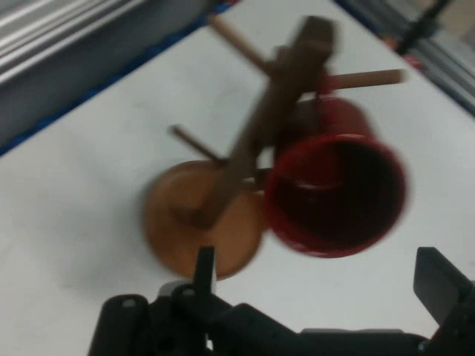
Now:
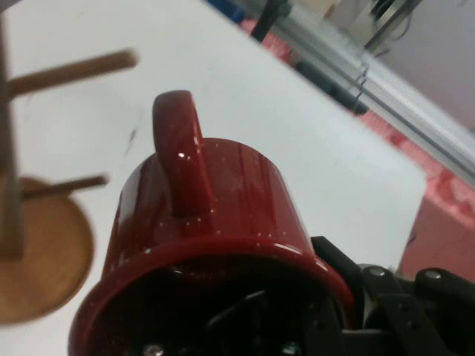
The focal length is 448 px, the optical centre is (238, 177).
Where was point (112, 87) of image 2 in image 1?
hidden
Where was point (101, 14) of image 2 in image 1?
[267, 34]
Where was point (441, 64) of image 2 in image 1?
out of view
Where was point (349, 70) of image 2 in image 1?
out of view
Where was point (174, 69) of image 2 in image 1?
hidden
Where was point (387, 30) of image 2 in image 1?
out of view
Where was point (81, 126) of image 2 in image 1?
hidden
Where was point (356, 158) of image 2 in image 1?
out of view
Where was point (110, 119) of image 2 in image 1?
hidden
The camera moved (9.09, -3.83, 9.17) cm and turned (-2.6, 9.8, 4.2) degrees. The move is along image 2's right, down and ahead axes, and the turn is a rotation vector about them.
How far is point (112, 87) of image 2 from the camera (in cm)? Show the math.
In image 1: hidden, so can't triangulate
Estimated depth ≈ 56.1 cm
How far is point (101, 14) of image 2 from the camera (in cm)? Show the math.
In image 1: (267, 34)
Lens distortion: small
With the camera's turn undone = (267, 34) rotated by (2.6, -9.8, -4.2) degrees = (178, 11)
Disparity in x = 178 - 101 = 77 px
Pixels from centre = 178 - 238 = -60 px
Depth = (focal length × move right - pixels from centre × move ahead) / disparity = (448 × 9.09 - (-60) × 9.17) / 77 = (4072.32 - (-550.2)) / 77 = 4622.52 / 77 = 60.0 cm
